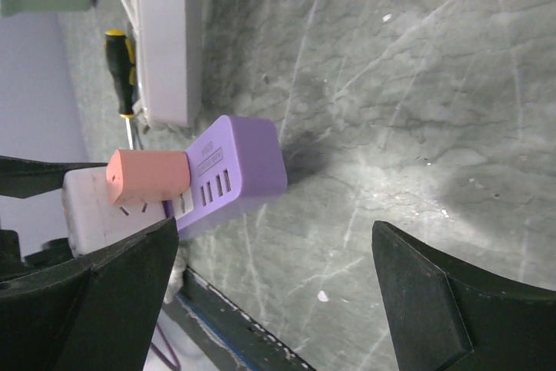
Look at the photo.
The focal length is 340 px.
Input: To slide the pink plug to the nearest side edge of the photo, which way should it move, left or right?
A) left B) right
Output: A
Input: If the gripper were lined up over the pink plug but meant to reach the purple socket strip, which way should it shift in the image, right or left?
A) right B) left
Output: A
